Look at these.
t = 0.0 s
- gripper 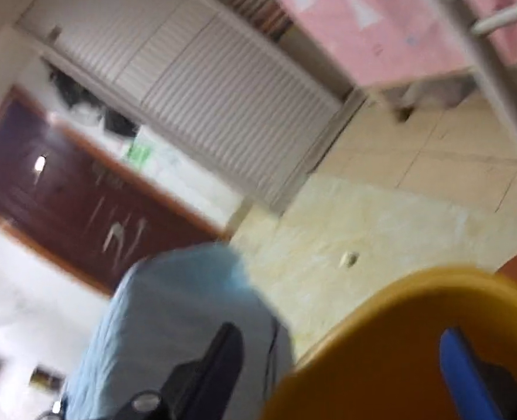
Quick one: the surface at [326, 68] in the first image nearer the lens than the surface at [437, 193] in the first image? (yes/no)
No
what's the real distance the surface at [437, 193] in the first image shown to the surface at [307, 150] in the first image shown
107cm
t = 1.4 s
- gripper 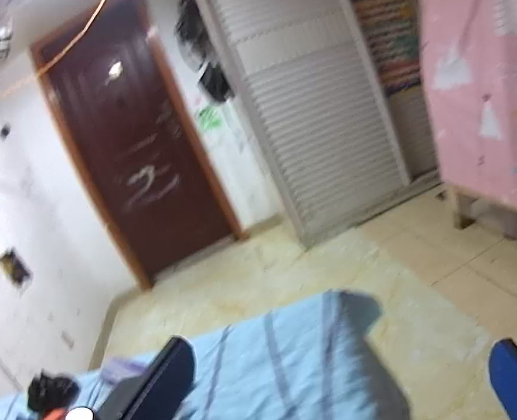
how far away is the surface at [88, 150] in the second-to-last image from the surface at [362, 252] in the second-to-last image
200cm
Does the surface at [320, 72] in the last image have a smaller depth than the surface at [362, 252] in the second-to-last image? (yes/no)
No
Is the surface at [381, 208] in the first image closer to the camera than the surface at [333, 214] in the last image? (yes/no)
Yes
